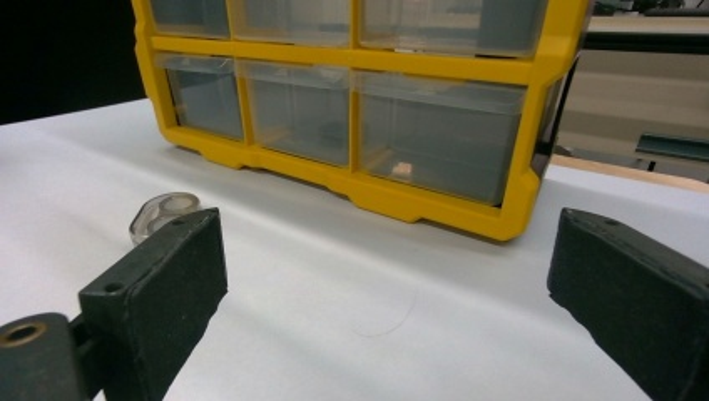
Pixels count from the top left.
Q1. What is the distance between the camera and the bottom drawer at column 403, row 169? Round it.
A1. approximately 11 inches

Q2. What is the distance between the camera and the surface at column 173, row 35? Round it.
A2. approximately 14 inches

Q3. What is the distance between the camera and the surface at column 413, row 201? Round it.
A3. approximately 10 inches

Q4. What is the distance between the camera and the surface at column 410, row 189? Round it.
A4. approximately 11 inches

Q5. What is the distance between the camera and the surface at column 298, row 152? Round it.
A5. approximately 13 inches

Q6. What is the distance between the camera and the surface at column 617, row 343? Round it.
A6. approximately 3 inches

